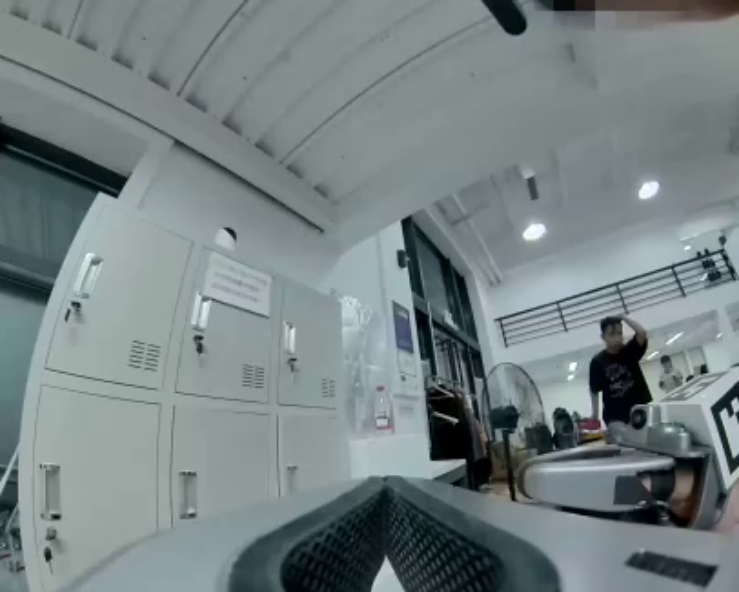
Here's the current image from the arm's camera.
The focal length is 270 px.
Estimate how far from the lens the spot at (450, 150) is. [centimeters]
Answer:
155.9 cm
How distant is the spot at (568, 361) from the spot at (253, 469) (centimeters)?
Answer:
685.0 cm
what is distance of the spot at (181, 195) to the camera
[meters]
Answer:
1.221 m
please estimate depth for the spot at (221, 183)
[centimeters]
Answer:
145.1 cm
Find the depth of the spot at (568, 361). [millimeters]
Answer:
5317 mm
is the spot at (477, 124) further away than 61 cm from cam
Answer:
Yes
